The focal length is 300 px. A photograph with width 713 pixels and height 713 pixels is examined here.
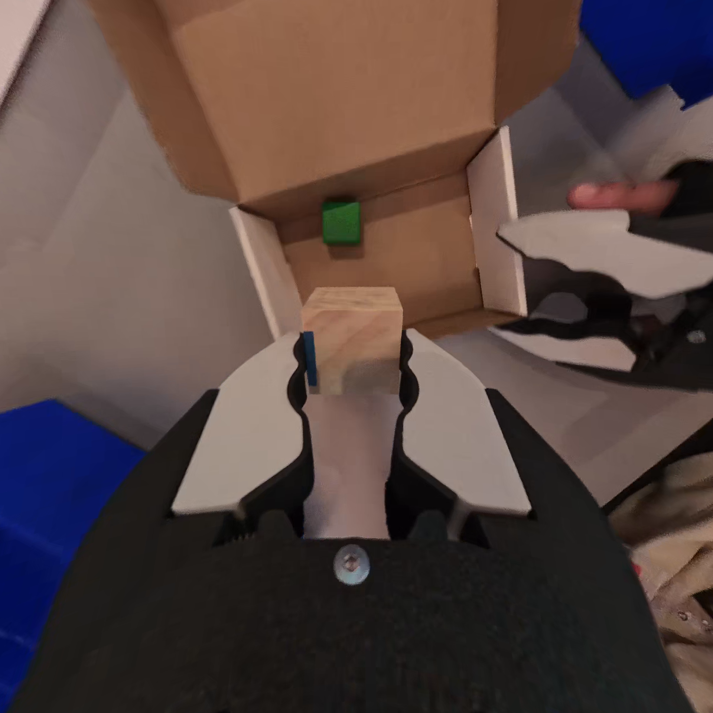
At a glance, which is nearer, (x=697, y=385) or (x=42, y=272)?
(x=697, y=385)

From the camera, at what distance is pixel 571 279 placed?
22.8cm

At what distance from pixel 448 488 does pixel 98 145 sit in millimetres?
310

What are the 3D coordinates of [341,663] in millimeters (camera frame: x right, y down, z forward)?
(-2, 40, 39)

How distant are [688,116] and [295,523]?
433mm

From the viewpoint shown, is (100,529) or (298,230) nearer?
(100,529)

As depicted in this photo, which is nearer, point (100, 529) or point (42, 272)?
point (100, 529)

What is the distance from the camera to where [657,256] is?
13.4 cm

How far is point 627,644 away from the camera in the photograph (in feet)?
0.14

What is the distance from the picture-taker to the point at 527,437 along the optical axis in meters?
0.08

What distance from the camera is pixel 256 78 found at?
0.457 feet

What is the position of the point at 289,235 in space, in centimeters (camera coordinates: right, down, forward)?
(-5.0, -9.1, 22.4)

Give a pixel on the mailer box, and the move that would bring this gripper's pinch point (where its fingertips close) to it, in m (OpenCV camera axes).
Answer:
(490, 201), offset (0.084, -0.086, 0.042)

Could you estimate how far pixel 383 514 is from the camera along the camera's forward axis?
0.938 ft

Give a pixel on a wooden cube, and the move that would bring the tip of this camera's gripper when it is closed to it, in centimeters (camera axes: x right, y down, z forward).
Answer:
[352, 339], offset (0.0, 0.3, -2.4)

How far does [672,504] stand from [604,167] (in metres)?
0.36

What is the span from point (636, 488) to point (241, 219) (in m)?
0.52

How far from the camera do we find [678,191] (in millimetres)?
130

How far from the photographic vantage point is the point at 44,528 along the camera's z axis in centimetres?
17.9
